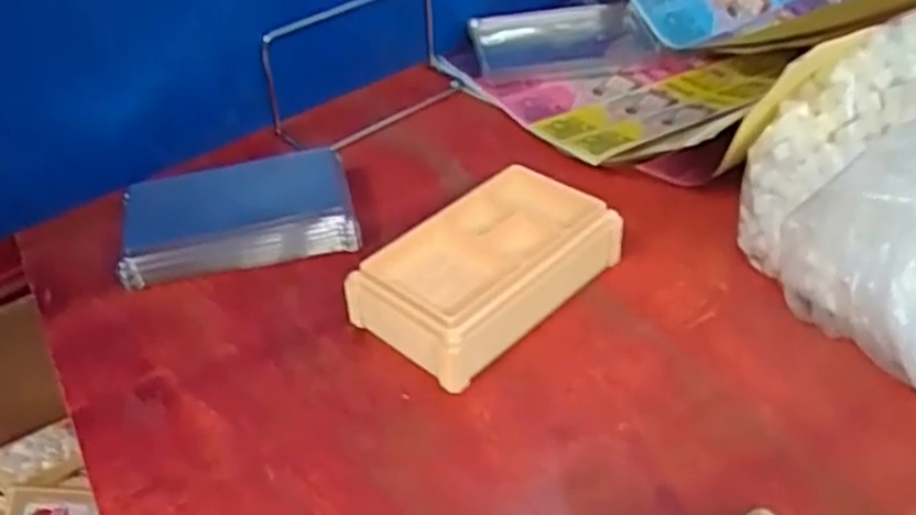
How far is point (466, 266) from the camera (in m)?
0.448
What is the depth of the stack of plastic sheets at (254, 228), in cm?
52.0
